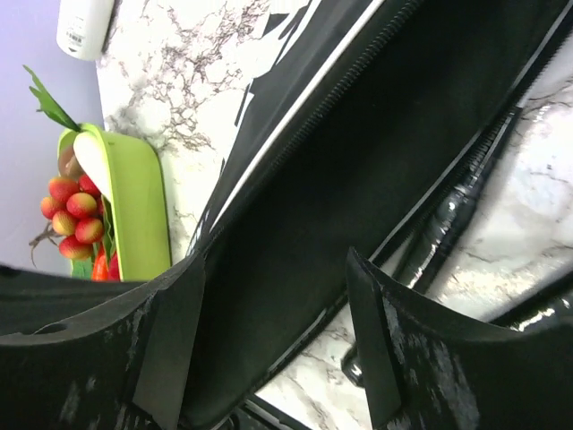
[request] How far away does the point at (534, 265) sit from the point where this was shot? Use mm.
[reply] 188 mm
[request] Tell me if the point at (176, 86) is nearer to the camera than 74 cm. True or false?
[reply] True
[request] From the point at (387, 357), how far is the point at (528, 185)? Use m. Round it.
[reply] 0.15 m
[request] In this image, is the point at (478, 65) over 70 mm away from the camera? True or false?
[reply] True
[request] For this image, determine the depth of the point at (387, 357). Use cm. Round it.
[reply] 9 cm
